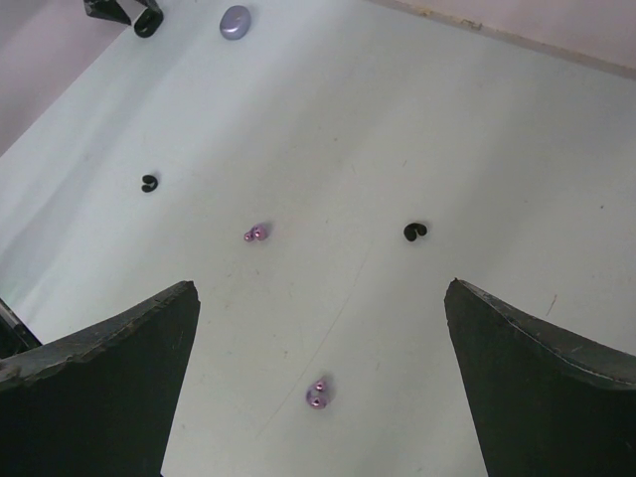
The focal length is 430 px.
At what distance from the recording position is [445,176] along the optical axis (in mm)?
532

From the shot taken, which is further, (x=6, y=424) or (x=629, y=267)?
(x=629, y=267)

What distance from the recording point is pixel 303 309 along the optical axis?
0.51 meters

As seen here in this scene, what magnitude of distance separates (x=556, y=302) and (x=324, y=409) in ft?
0.88

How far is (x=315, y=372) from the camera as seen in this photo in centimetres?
47.3

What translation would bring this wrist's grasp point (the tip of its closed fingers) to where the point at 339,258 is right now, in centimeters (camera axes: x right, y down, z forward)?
(2.5, 0.7, 37.1)

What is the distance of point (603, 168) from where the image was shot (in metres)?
0.49

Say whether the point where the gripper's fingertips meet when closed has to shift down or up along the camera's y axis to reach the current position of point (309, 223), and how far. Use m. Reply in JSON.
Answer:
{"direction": "up", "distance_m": 0.037}

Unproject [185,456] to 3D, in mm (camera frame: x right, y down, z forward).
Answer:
(-147, 241, 470)

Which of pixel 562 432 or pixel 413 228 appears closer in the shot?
pixel 562 432

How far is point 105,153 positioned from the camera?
2.265 feet

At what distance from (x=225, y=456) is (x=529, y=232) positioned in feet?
1.37

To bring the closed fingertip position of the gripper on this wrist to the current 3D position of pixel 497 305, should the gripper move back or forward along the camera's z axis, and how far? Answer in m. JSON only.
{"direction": "back", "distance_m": 0.035}

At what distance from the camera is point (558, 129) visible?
0.52m

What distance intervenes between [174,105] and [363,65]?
310mm

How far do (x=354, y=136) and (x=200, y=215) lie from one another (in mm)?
239

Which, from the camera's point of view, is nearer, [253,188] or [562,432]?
[562,432]

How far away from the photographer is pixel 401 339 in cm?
46.5

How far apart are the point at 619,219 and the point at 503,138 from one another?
161 millimetres

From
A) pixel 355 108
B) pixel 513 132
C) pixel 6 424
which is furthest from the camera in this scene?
pixel 355 108

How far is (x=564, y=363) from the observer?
0.255ft

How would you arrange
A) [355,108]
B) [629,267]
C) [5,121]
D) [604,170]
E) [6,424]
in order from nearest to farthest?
[6,424] → [629,267] → [604,170] → [355,108] → [5,121]

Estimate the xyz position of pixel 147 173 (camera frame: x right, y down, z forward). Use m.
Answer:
(-0.259, -0.099, 0.651)

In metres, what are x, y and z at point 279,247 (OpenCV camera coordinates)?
(-0.049, 0.012, 0.546)

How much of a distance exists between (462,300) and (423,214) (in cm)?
39.7

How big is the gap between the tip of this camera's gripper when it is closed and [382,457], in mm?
346

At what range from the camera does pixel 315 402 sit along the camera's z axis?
1.487 feet
